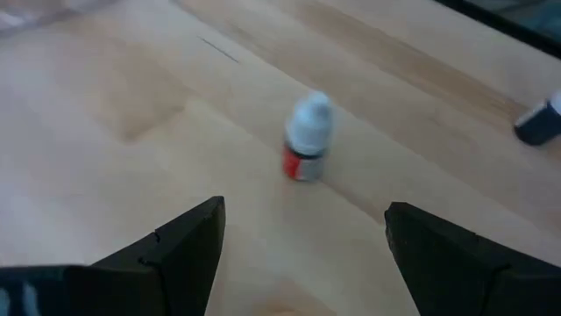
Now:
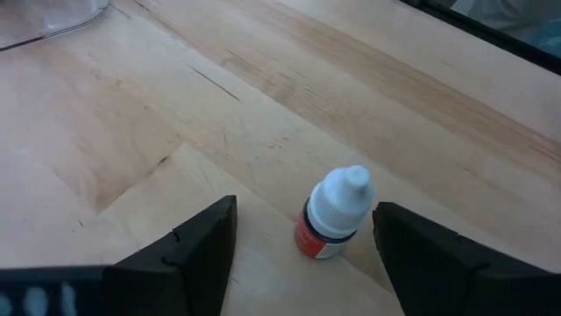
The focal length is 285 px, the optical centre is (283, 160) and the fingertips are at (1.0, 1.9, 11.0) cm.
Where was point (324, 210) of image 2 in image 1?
[299, 131]
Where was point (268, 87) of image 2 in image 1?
[265, 53]
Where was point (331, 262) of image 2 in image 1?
[314, 184]
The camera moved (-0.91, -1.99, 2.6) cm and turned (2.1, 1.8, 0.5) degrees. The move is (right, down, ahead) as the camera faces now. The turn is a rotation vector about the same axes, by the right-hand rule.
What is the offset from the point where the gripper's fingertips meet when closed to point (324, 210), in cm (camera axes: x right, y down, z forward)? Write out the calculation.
Same point in image 1: (299, 131)
Lens distortion: small
Corrected for the turn = (299, 131) rotated by (-2.1, -1.8, -0.5) degrees = (290, 141)
Parallax in y = 141 - 210 = -69 px
Pixels from centre = 141 - 160 = -19 px
Depth = (focal length × move down - pixels from centre × move ahead) / parallax = (285 × (-1.99) - (-19) × 2.6) / (-69) = (-567.15 - (-49.4)) / (-69) = -517.75 / (-69) = 7.5 cm
Right of the camera = (x - centre x) × depth / focal length = (324 - 283) × 7.5 / 285 = 1.1 cm
Down from the camera = (y - centre y) × depth / focal length = (210 - 160) × 7.5 / 285 = 1.3 cm
From the fingertips = (right, down, depth) - fingertips = (1.1, 1.3, 7.5) - (1.0, 1.9, 11.0) = (0.1, -0.6, -3.5) cm
Would closing now pinch that exact spot? maybe
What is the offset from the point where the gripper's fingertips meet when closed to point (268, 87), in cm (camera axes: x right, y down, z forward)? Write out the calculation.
Same point in image 1: (265, 53)
Lens distortion: small
Corrected for the turn = (265, 53) rotated by (-2.1, -1.8, -0.5) degrees = (255, 65)
Parallax in y = 65 - 87 = -22 px
Pixels from centre = 65 - 160 = -95 px
Depth = (focal length × move down - pixels from centre × move ahead) / parallax = (285 × (-1.99) - (-95) × 2.6) / (-22) = (-567.15 - (-247)) / (-22) = -320.15 / (-22) = 14.6 cm
Right of the camera = (x - centre x) × depth / focal length = (268 - 283) × 14.6 / 285 = -0.8 cm
Down from the camera = (y - centre y) × depth / focal length = (87 - 160) × 14.6 / 285 = -3.7 cm
From the fingertips = (right, down, depth) - fingertips = (-0.8, -3.7, 14.6) - (1.0, 1.9, 11.0) = (-1.8, -5.6, 3.6) cm
Would closing now pinch that exact spot? no
